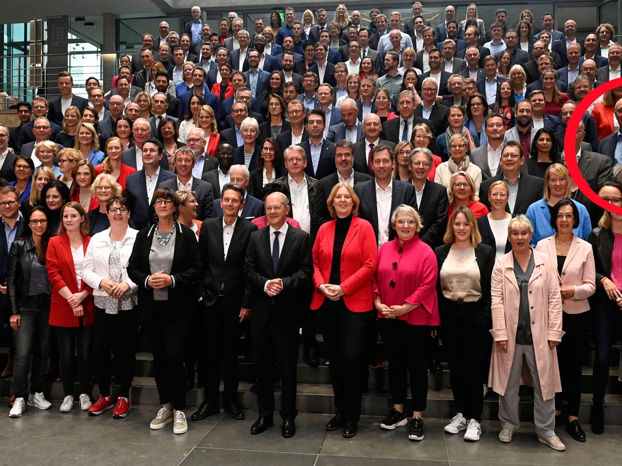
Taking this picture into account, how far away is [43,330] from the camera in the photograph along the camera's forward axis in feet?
18.3

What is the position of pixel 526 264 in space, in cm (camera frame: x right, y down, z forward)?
(168, 25, 479)

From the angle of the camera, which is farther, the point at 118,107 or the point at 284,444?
the point at 118,107

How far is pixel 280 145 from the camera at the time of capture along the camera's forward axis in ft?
21.5

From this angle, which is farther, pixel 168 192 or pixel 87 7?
pixel 87 7

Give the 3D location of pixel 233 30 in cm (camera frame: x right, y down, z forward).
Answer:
(-145, -381, 1163)

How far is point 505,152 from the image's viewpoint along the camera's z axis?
18.6 feet

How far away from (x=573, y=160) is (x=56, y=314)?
458 centimetres

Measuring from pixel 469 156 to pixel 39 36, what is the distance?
15383mm

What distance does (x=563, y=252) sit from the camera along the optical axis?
16.2ft

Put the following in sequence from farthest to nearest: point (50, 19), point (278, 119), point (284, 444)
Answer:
point (50, 19) > point (278, 119) > point (284, 444)

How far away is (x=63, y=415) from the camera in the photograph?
548 cm

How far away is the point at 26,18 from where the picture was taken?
16992 millimetres

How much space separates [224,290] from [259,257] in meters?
0.47

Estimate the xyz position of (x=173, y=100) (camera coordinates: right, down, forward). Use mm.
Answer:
(-2006, -1933, 9041)

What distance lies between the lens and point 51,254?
5.46 meters

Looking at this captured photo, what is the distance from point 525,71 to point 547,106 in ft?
4.84

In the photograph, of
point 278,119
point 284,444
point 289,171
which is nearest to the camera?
point 284,444

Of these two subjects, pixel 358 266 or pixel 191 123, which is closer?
pixel 358 266

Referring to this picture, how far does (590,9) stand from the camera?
15826mm

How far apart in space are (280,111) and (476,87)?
2.58 m

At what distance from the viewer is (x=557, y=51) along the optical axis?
33.9ft

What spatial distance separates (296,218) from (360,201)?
756 mm
